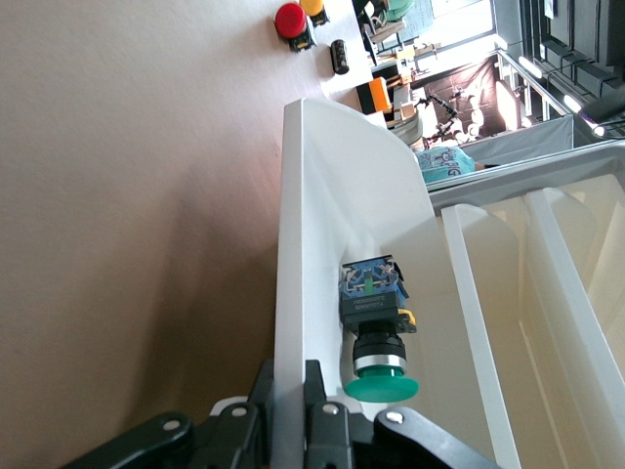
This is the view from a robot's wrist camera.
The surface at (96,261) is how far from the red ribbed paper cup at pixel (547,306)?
not found
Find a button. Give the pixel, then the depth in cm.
(376,327), 22.5 centimetres
